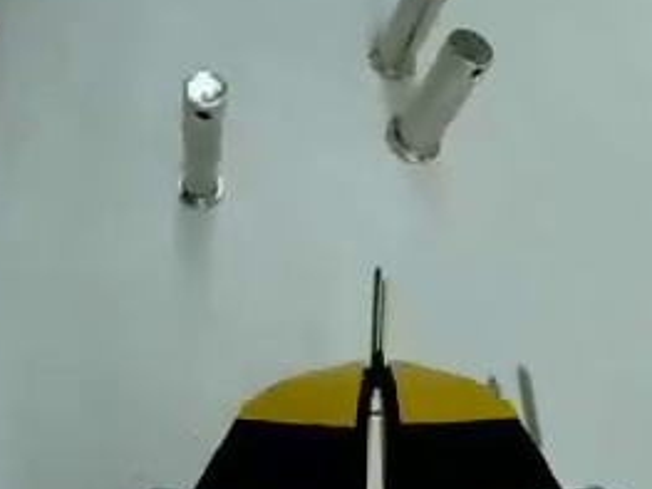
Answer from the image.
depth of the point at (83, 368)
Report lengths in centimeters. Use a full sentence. Seen from the camera, the point at (83, 368) lies at a depth of 16.5 cm.
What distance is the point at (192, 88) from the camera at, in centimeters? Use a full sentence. The point at (192, 88) sits 14.6 cm from the camera.
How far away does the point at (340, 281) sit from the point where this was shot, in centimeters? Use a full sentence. In camera coordinates, the point at (340, 281) has a depth of 20.2 cm.
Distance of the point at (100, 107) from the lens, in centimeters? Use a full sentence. The point at (100, 107) is at a depth of 20.5 cm.
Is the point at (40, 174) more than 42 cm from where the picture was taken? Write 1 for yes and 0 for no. 0
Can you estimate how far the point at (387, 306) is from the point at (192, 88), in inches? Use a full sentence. The distance of the point at (192, 88) from the point at (387, 306) is about 4.3 in.
